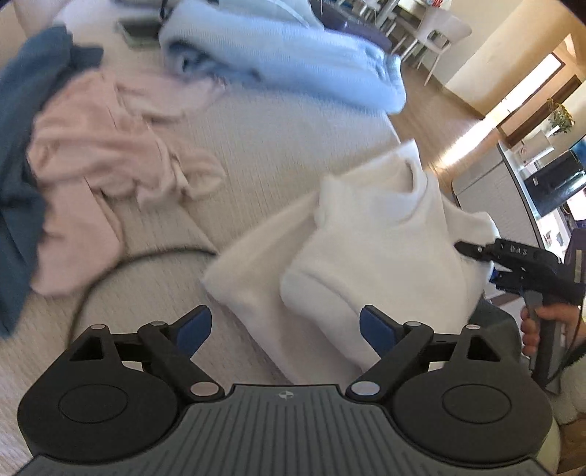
The z-distance from the camera to the point at (252, 446) is 43 mm.
The z-distance from the camera to the point at (285, 93) is 286 mm.
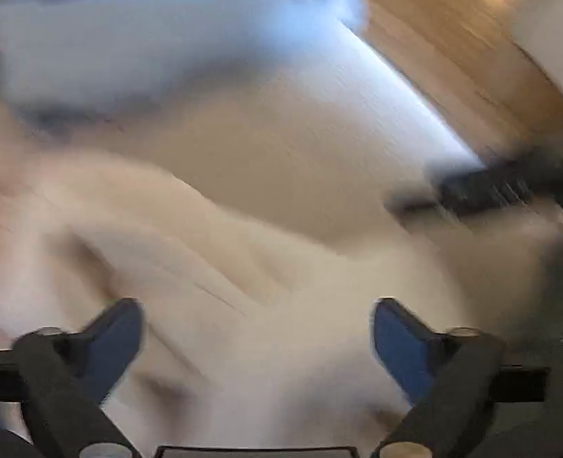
The z-distance from the camera to the point at (505, 231) is 409 mm.
The z-distance from the camera to the point at (449, 265) is 381 mm.
